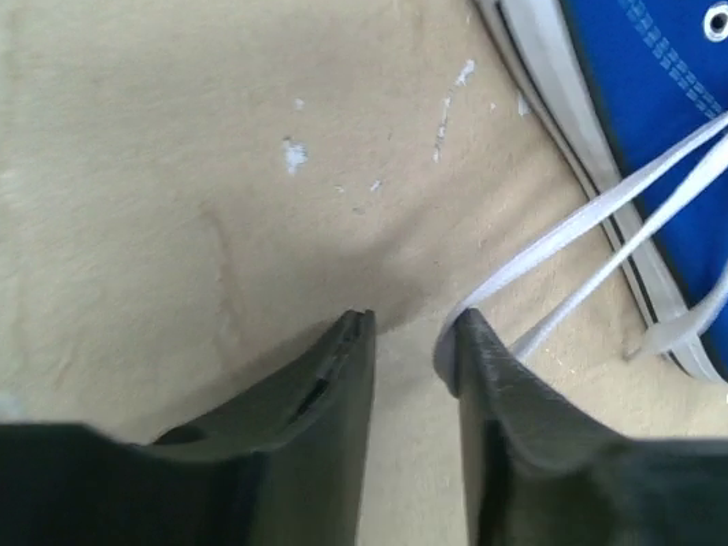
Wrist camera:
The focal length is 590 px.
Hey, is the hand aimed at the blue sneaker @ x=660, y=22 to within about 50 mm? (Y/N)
N.
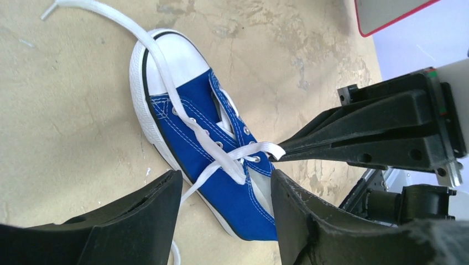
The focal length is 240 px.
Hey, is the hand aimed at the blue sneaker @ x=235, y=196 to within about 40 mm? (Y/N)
N.
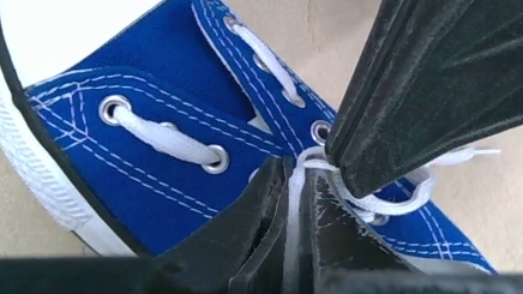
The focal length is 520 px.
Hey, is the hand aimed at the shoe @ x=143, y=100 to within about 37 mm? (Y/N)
N.
